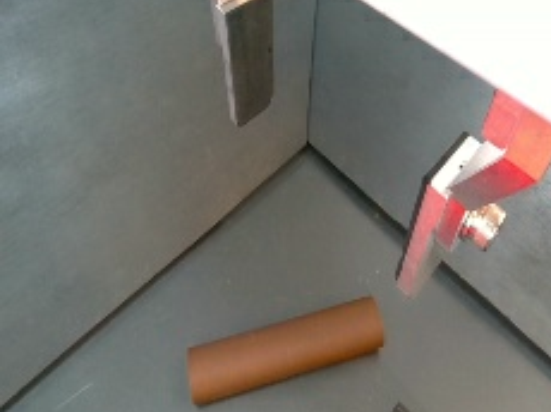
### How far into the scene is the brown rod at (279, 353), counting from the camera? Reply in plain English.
The brown rod at (279, 353) lies at roughly 11.1 in from the camera.

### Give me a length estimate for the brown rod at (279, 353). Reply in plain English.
The span of the brown rod at (279, 353) along its longest direction is 5.8 in.

